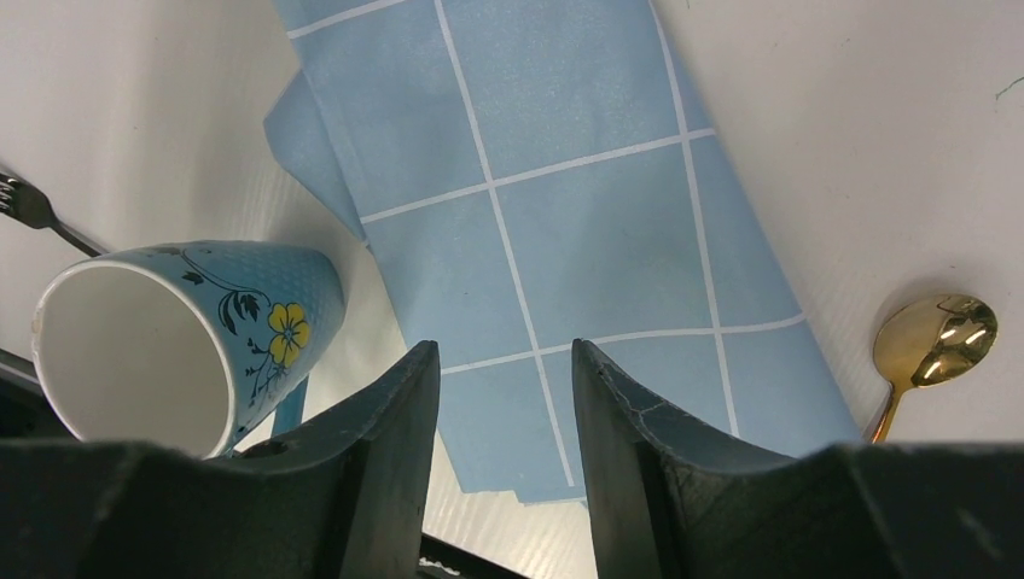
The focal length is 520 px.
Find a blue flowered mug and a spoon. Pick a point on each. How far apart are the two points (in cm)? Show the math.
Blue flowered mug: pixel (126, 368), depth ~ 21.2 cm
Spoon: pixel (936, 337), depth ~ 20.7 cm
Difference across the image ~ 32.8 cm
Depth difference = 21.2 - 20.7 = 0.5 cm
Distance = sqrt(difference across the image**2 + depth difference**2) = sqrt(32.8**2 + 0.5**2) = 32.8 cm
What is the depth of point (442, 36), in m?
0.211
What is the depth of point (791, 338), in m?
0.228
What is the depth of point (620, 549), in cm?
8.2
